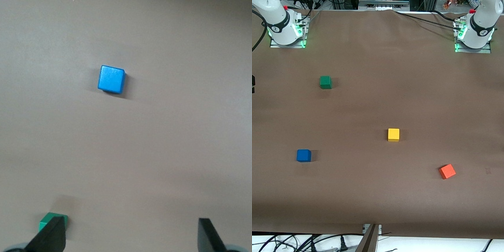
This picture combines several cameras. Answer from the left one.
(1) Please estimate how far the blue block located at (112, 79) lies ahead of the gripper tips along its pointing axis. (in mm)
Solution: Approximately 344 mm.
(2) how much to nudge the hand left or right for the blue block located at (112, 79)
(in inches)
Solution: I'd say 2.5 in to the left.
